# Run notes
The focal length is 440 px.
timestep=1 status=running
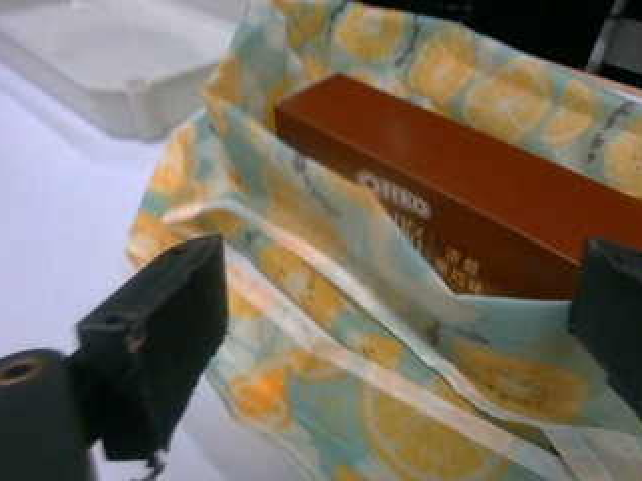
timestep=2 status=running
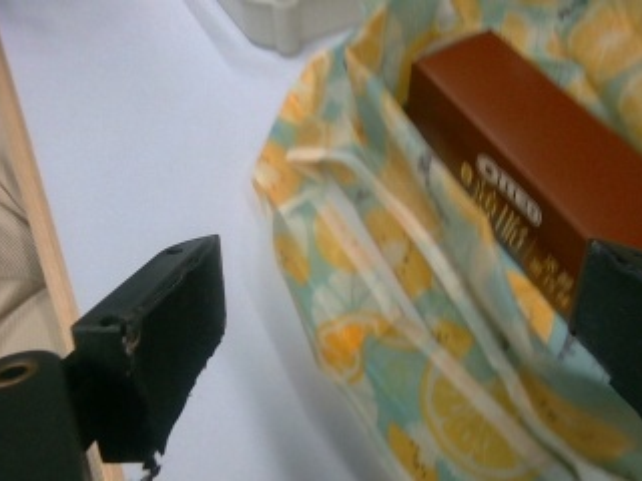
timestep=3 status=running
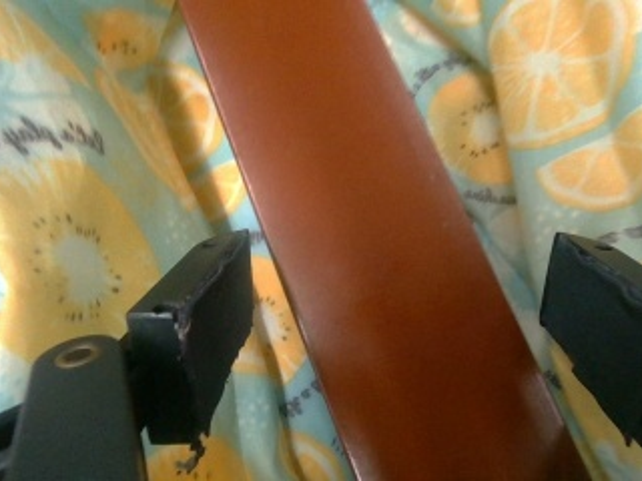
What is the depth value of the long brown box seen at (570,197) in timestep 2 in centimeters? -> 16.4
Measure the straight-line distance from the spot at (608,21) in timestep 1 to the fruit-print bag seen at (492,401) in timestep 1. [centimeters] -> 175.2
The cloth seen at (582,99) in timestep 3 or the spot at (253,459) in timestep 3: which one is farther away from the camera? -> spot at (253,459) in timestep 3
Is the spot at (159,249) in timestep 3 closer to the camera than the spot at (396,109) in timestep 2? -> yes
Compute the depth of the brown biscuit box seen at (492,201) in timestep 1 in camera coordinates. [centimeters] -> 16.5
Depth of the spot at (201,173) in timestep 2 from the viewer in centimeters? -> 24.4
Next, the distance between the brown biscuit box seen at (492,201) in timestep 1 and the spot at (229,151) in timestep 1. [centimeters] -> 11.3
